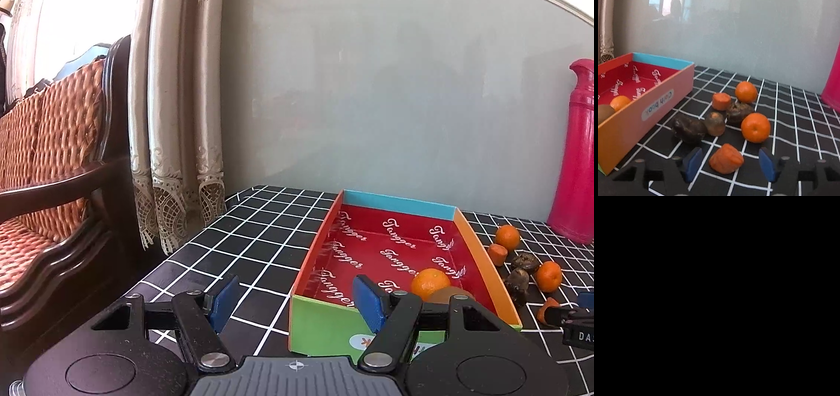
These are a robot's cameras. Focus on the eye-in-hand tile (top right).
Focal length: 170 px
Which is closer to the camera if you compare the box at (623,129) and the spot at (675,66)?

The box at (623,129).

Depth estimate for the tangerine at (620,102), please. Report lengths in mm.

198 millimeters.

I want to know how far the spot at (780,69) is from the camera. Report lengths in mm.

455 millimeters.

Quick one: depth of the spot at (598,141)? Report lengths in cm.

12.1 centimeters.

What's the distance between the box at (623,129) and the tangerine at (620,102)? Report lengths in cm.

6.0 centimeters.

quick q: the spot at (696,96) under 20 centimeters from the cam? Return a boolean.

False

